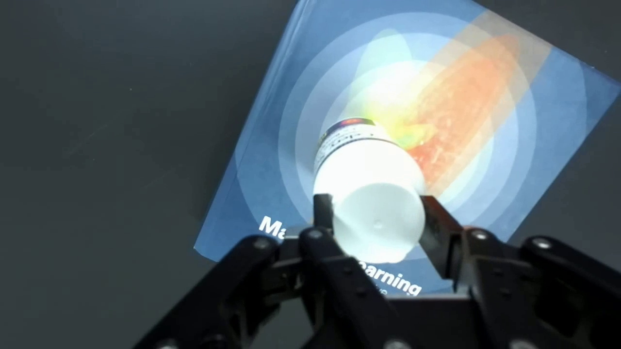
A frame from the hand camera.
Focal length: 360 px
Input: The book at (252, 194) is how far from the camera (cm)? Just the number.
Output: 25.6
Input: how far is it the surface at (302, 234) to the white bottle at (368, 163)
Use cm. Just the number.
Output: 5.3
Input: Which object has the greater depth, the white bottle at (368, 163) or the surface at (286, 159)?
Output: surface at (286, 159)
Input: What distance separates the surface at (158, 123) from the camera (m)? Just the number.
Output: 0.285
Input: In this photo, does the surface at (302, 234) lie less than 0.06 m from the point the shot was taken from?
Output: no
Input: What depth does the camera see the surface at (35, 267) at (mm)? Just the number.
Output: 334
